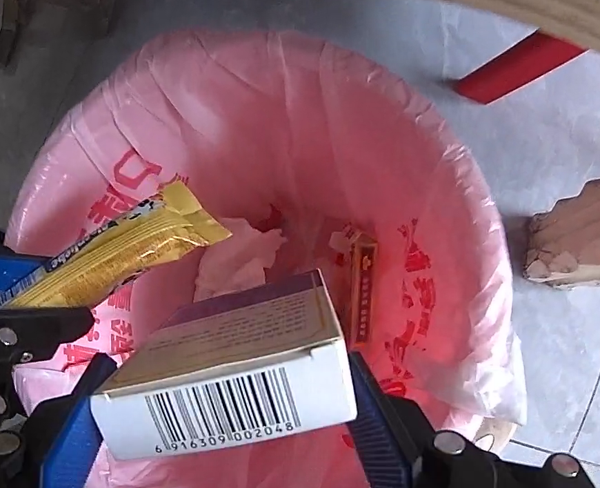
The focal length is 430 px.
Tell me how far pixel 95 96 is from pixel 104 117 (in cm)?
1.4

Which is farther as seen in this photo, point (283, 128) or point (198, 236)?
point (283, 128)

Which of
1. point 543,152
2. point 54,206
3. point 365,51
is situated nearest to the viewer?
point 54,206

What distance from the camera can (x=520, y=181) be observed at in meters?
0.43

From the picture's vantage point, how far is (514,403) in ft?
0.47

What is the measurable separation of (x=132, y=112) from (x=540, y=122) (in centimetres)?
44.2

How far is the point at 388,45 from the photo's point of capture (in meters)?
0.47

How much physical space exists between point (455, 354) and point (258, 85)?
0.16m

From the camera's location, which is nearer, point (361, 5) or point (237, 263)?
point (237, 263)

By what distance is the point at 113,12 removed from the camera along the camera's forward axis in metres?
0.55

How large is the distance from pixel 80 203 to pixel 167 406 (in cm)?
19.4

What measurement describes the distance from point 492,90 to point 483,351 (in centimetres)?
35.8

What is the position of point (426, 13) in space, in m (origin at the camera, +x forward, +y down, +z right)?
(0.470, -0.291, 0.173)

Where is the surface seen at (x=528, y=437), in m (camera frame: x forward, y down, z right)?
(0.386, 0.206, 0.262)

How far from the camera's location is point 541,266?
14.58 inches

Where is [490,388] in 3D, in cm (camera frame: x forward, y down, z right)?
(14.9, 5.5, 7.7)

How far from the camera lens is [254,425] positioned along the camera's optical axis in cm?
8.6

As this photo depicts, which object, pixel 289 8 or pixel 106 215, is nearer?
pixel 106 215

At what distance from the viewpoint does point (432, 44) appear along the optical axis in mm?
464

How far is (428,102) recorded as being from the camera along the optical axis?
6.89 inches

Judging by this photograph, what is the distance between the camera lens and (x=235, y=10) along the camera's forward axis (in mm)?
513

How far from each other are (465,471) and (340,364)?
34 millimetres

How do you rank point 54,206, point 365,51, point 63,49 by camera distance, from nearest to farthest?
point 54,206
point 365,51
point 63,49
